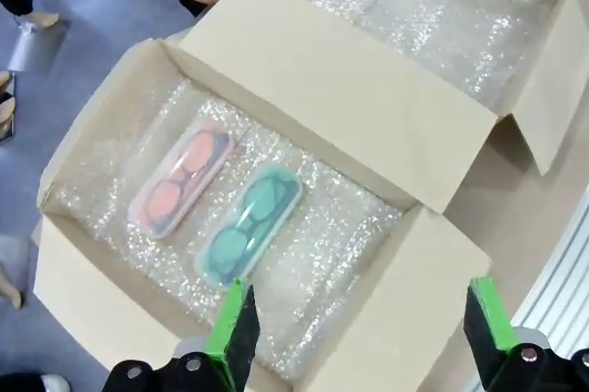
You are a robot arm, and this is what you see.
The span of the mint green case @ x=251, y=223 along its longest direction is 169 millimetres.
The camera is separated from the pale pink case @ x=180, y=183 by 486 millimetres.
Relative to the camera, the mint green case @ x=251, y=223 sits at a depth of 475 millimetres.
